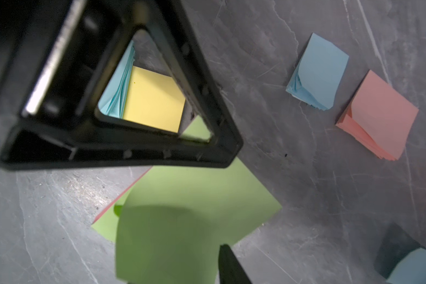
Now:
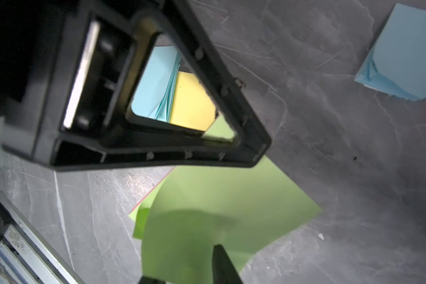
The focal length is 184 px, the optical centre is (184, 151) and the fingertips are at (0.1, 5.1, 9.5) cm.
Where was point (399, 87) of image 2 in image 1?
[315, 99]
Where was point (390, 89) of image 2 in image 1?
[309, 100]
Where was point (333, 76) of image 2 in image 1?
[270, 85]
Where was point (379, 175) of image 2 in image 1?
[301, 168]
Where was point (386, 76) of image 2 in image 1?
[307, 89]
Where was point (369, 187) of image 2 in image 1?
[295, 178]
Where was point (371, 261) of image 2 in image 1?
[296, 238]
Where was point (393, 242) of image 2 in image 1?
[311, 221]
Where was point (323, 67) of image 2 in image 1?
[263, 77]
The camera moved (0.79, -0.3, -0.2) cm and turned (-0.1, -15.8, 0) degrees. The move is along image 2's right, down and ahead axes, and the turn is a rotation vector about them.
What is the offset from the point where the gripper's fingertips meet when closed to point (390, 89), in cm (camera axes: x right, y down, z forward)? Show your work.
In image 1: (309, 100)
Lens distortion: small, but non-square pixels can throw off triangulation
Estimated depth: about 16.1 cm
Right of the camera: about 18.1 cm
Down from the camera: about -5.0 cm
From the fingertips = (right, down, depth) - fingertips = (18.1, -5.0, 16.1) - (0.1, 5.1, 9.5) = (18.0, -10.1, 6.6) cm
Would closing now pinch that exact spot? no
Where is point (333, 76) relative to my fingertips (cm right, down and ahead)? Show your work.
In image 1: (270, 85)
Lens distortion: small
Corrected for the turn = (270, 85) rotated by (0.1, 15.8, 0) degrees = (343, 72)
Parallax in x = 343 - 333 = 10 px
Pixels from centre = 343 - 184 = 159 px
Depth = (focal length * move right - pixels from centre * move ahead) / parallax = (184 * 0.79 - 159 * (-0.2)) / 10 = (145.36 - (-31.8)) / 10 = 177.16 / 10 = 17.7 cm
Right of the camera: about 14.4 cm
Down from the camera: about -6.8 cm
From the fingertips = (right, down, depth) - fingertips = (14.4, -6.8, 17.7) - (0.1, 5.1, 9.5) = (14.3, -11.9, 8.2) cm
Would closing now pinch that exact spot? no
